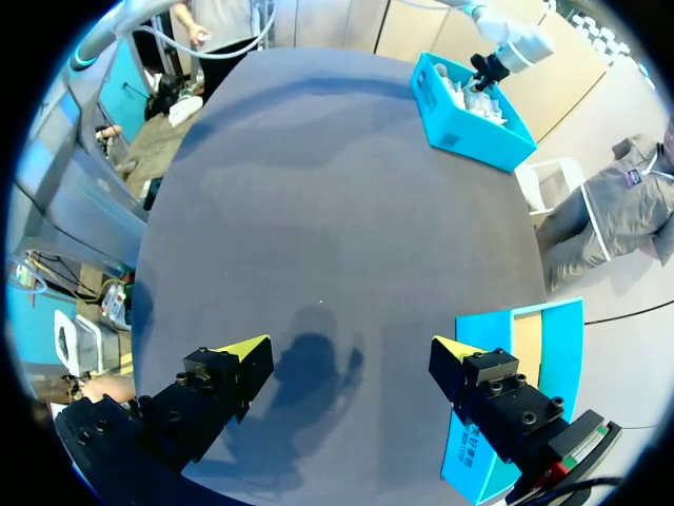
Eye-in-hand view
the surface at (279,154) camera distance	41.0 centimetres
distance between the surface at (405,403) and the surface at (449,331)	15.0 centimetres
camera-to-surface at (527,190) distance	103.1 centimetres
shallower of the surface at (413,404) and the surface at (224,164)	The surface at (413,404)
the surface at (449,331) range from camera	36.2 centimetres
the surface at (405,403) camera distance	31.6 centimetres
